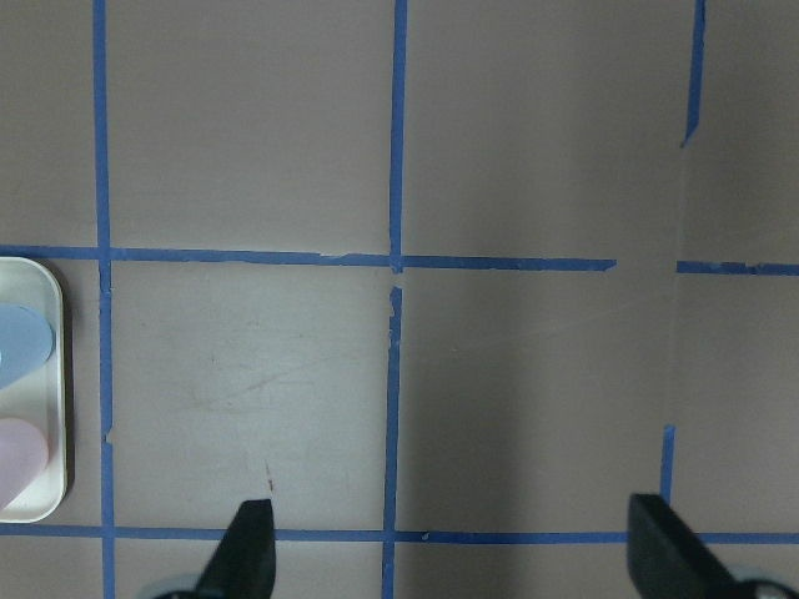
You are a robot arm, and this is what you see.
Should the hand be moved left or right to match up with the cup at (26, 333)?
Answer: left
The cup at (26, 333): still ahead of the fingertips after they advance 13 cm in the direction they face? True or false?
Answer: True.
